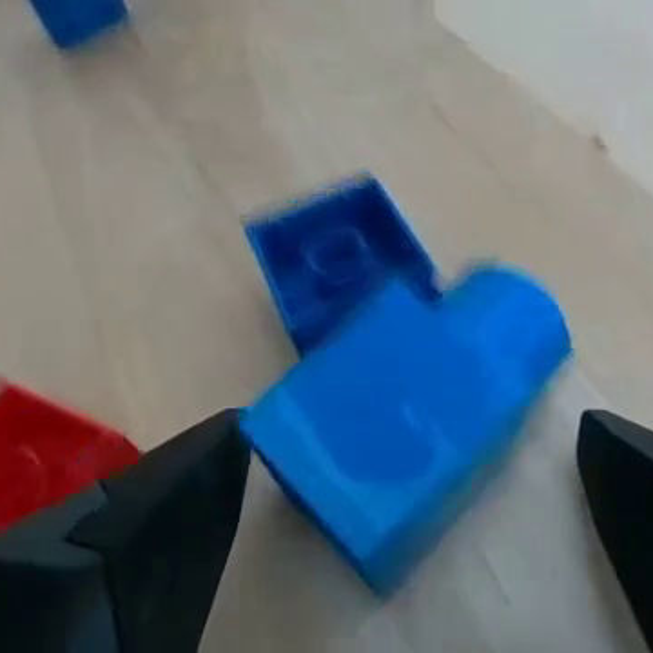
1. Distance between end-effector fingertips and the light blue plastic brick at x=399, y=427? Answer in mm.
19 millimeters
